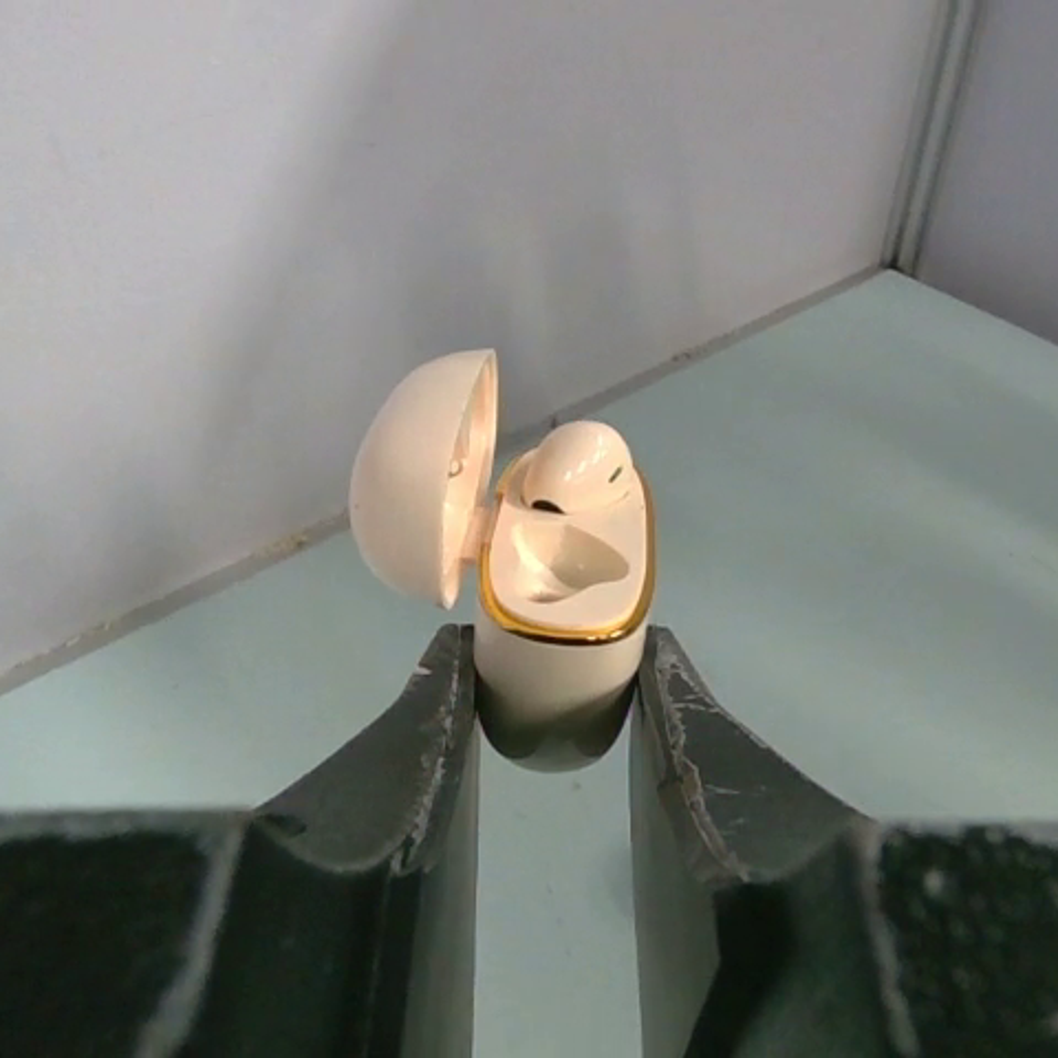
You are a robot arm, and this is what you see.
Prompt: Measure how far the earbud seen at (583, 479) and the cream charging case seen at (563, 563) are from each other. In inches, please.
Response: 0.6 in

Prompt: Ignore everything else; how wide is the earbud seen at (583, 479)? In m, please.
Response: 0.015 m

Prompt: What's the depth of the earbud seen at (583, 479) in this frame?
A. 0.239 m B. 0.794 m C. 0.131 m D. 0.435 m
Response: C

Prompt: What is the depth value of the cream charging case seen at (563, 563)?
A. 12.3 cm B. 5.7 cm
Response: A

